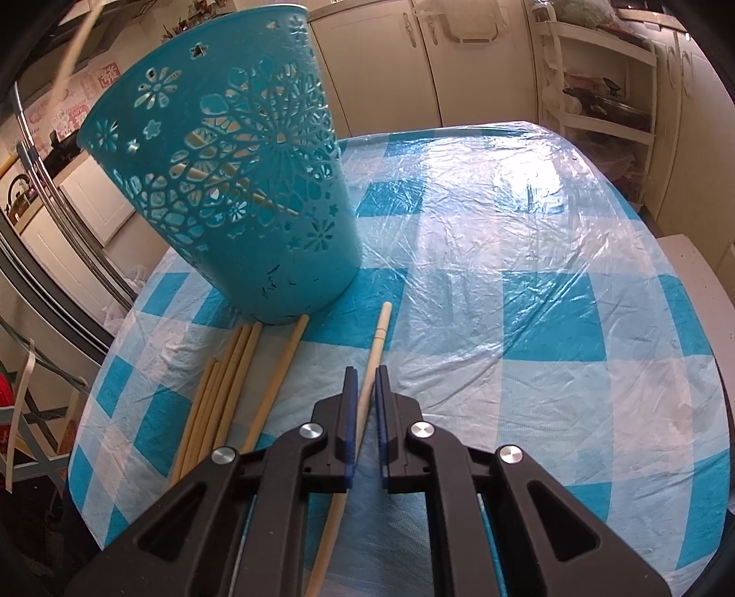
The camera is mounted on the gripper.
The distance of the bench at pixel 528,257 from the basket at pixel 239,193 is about 16 centimeters.
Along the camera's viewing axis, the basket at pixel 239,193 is 10 centimeters out.
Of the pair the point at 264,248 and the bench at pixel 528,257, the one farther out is the bench at pixel 528,257.
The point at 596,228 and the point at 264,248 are 21 centimeters apart.
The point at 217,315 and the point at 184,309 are 5 centimeters apart.
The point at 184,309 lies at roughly 21 centimeters from the camera.
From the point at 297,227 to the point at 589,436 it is 16 centimeters.
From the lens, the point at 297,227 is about 13 centimeters away.
